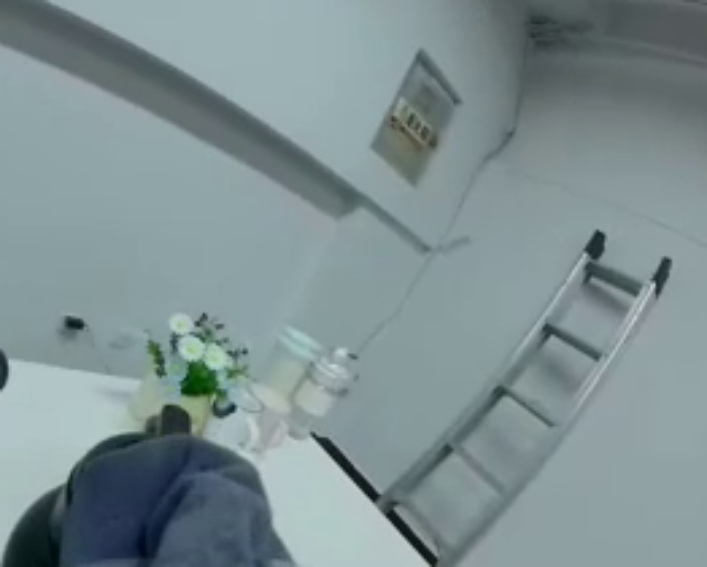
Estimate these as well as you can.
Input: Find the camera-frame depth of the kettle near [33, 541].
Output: 13.1 centimeters
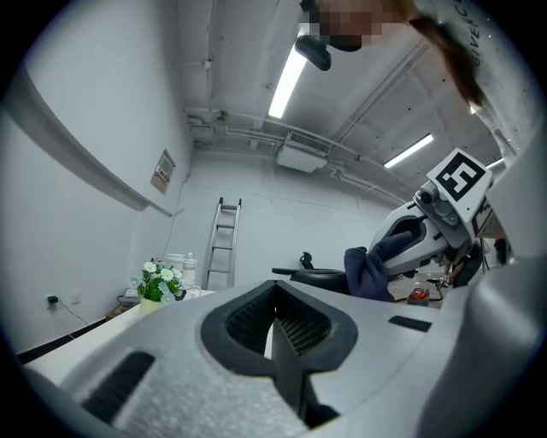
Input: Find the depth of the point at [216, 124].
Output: 195.0 centimeters
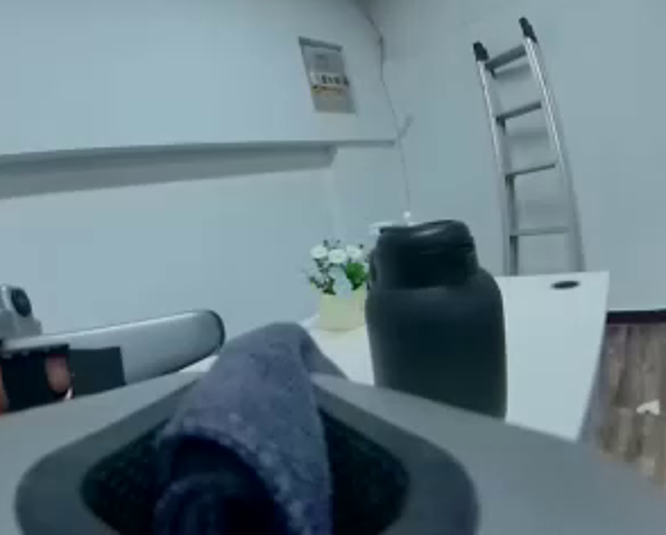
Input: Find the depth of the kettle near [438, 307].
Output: 30.4 centimeters
